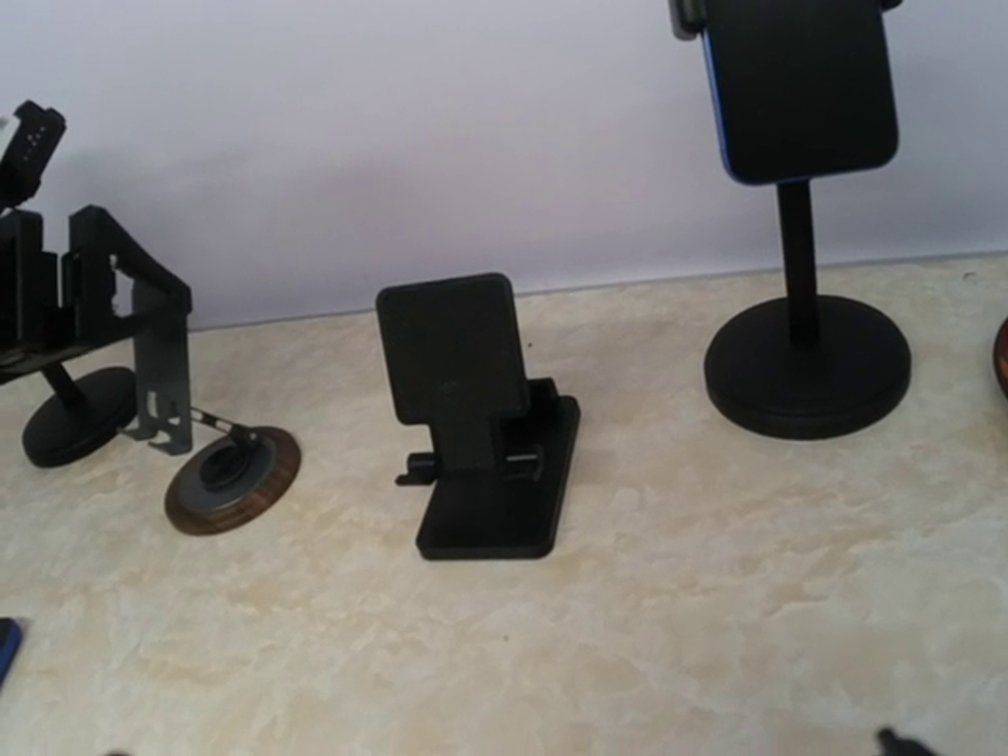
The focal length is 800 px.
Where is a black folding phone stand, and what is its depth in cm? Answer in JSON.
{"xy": [506, 460], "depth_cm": 38.0}
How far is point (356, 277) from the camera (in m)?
0.65
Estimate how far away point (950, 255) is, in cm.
49.7
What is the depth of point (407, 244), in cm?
61.4
